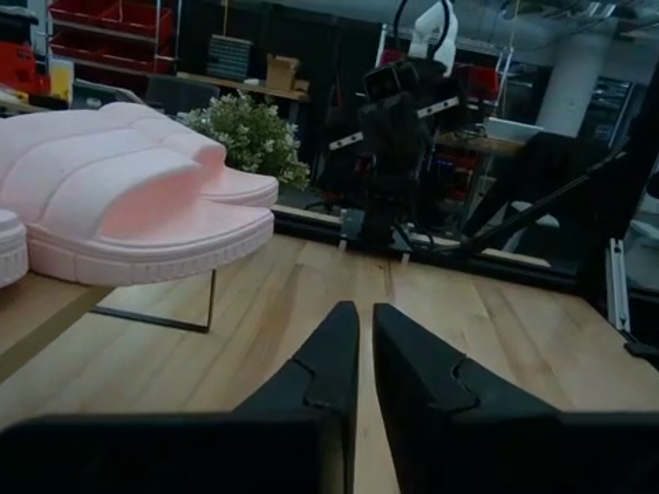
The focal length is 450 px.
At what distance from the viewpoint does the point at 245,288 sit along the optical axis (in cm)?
55.2

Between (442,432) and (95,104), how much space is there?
2.487 metres

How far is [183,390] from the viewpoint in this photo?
1.174 feet

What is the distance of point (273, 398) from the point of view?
0.062m

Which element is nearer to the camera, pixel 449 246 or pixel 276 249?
pixel 276 249

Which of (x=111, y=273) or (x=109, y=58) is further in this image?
(x=109, y=58)

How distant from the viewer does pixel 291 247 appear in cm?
72.8

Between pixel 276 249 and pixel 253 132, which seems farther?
pixel 276 249

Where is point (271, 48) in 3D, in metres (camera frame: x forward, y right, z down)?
(5.178, -0.680, -2.309)

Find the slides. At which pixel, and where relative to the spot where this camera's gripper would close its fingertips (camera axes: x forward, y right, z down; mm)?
(89, 185), offset (85, -115, -47)

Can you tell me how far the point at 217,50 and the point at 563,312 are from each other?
539.0 cm

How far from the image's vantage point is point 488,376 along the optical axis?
69mm

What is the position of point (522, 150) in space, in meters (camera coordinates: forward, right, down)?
(2.350, 1.016, -0.510)

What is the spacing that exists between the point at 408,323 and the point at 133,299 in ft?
1.471

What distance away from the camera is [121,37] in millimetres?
4958

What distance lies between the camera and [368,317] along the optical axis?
0.544 m

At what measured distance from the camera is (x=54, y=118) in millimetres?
225

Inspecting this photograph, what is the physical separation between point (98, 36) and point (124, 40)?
0.297m
